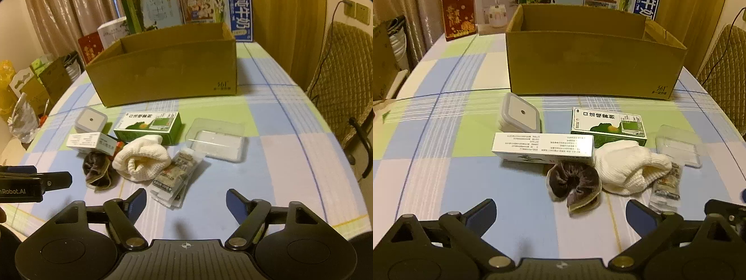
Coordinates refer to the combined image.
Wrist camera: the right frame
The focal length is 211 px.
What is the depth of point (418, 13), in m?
1.027
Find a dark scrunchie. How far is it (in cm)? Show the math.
Location: (573, 186)
Edges: (550, 195), (597, 171)
Size in pixels = √((597 - 550)² + (195 - 171)²) = 53 px
Real size ≈ 6.2 cm
Depth = focal length × real size / size in pixels = 211 × 6.2 / 53 = 24.7 cm
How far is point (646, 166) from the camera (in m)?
0.251
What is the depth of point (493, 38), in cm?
56.0
